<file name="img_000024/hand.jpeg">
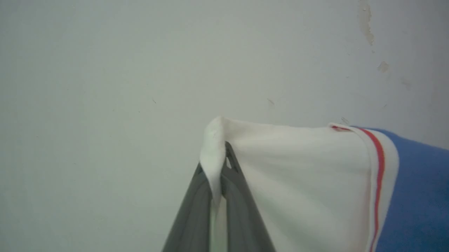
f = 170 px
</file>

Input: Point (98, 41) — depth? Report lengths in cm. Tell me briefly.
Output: 34.3 cm or so.
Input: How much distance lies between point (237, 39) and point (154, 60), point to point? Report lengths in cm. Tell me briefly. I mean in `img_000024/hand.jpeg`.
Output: It comes to 18.1 cm.
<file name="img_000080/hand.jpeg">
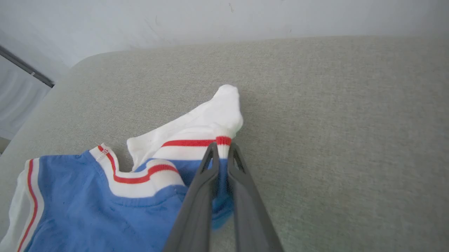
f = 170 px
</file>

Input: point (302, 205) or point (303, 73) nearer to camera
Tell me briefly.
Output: It's point (302, 205).
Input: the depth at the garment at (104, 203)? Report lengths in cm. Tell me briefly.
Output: 16.9 cm or so.
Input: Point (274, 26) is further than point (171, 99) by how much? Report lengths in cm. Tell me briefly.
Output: By about 10.8 cm.
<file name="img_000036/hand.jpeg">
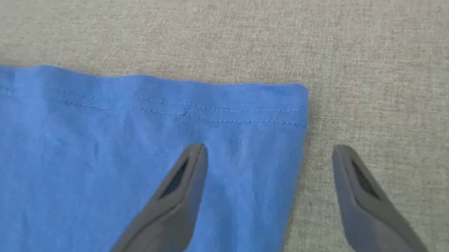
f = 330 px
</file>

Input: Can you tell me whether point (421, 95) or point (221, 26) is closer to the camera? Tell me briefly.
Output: That would be point (421, 95).
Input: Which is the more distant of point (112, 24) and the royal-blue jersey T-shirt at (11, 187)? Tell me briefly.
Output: That would be point (112, 24).
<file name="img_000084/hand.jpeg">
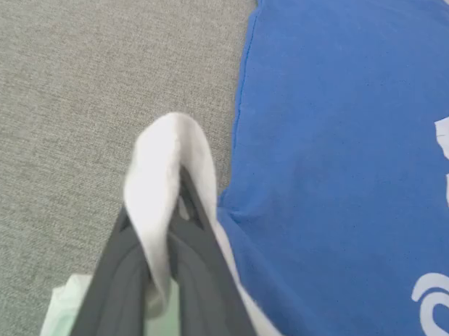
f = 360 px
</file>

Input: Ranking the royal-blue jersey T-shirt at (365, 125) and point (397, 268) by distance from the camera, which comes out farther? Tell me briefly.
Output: I'd go with the royal-blue jersey T-shirt at (365, 125).
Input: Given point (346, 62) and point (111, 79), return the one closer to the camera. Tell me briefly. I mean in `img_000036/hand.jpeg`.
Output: Point (346, 62) is the nearer one.
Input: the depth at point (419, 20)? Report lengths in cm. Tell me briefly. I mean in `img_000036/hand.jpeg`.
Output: I'd estimate 15.5 cm.
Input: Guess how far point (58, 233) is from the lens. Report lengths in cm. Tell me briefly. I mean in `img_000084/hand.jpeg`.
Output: Approximately 13.9 cm.
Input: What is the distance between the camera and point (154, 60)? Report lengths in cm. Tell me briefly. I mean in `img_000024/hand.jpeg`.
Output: Approximately 35.4 cm.
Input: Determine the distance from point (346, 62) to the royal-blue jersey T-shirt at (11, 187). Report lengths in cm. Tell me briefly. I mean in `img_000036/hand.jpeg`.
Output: My estimate is 18.1 cm.
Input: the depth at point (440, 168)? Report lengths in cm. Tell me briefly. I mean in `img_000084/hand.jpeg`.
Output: 20.6 cm.
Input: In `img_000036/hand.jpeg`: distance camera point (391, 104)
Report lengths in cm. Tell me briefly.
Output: 14.2 cm, roughly.
